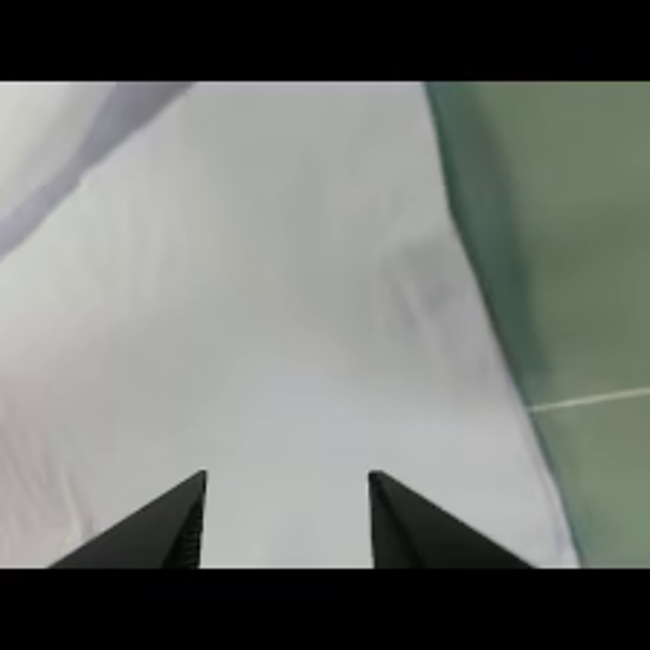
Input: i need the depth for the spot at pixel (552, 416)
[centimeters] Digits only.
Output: 18.7
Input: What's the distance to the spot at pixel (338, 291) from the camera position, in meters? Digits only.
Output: 0.220
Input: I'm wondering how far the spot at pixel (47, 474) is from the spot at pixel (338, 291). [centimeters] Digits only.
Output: 27.8
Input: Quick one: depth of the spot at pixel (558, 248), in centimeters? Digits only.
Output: 17.0
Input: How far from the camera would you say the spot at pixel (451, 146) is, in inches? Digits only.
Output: 7.0
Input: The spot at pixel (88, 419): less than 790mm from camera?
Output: yes
